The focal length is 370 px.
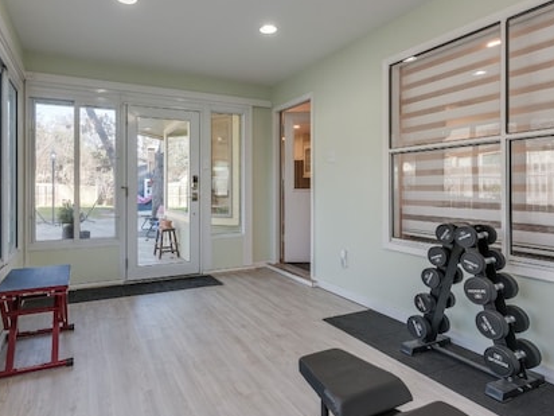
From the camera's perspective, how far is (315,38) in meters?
3.62

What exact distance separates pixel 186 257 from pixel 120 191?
1223mm

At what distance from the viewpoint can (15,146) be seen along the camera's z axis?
3.38 metres

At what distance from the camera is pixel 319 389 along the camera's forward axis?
5.10 feet

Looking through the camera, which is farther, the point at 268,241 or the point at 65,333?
the point at 268,241

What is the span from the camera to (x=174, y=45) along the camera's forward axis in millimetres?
3616

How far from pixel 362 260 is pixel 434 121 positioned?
146 cm

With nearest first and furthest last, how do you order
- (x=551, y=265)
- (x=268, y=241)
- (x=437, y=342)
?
(x=551, y=265)
(x=437, y=342)
(x=268, y=241)

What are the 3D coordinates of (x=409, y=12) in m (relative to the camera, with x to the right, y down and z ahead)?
(1.11, -1.67, 3.14)

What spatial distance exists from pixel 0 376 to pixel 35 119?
272 cm

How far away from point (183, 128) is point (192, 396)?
3377mm

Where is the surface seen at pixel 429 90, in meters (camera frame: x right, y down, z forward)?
(1.26, -0.99, 3.16)

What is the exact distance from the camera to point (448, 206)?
3085 mm

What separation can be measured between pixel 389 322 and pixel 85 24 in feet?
12.4

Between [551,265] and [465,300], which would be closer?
[551,265]

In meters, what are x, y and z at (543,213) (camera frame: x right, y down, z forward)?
(1.65, 0.02, 2.50)

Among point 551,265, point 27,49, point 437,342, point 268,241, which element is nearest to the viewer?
point 551,265

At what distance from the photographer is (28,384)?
2.12 m

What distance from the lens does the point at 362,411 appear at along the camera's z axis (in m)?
1.44

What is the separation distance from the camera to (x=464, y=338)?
2.92m

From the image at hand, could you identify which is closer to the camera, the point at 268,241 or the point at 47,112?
the point at 47,112

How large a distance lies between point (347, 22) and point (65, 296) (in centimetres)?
325

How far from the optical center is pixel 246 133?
5.06 metres
